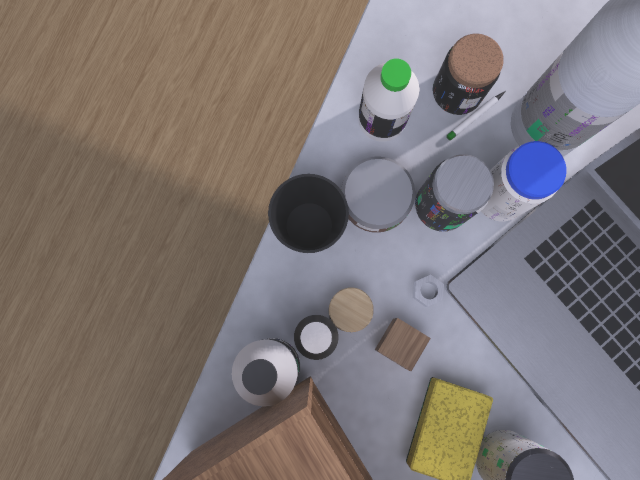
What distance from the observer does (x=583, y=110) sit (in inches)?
24.31

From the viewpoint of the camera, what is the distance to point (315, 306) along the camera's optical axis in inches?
29.35

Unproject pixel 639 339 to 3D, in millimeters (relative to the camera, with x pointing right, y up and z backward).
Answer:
(365, -114, -730)

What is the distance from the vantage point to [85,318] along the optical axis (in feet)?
4.733

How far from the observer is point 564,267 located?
742mm

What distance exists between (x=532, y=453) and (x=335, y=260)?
295 millimetres

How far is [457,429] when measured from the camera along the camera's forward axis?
2.266 feet

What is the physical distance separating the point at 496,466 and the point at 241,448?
0.318 metres

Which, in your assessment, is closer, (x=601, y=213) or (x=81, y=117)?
(x=601, y=213)

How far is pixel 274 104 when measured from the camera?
1516 mm

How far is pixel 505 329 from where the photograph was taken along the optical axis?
731 millimetres

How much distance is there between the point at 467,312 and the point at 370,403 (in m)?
0.153

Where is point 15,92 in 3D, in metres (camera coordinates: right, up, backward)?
(-0.722, 0.350, -1.515)

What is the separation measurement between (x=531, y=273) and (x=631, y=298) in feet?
0.387

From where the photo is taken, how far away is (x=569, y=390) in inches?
28.44

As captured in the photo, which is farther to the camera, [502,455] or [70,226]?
[70,226]

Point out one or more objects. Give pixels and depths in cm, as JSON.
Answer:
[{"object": "jar", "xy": [468, 73], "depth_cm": 68.3}, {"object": "block", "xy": [402, 344], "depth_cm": 69.8}]

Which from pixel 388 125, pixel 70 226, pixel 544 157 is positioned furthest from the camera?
pixel 70 226
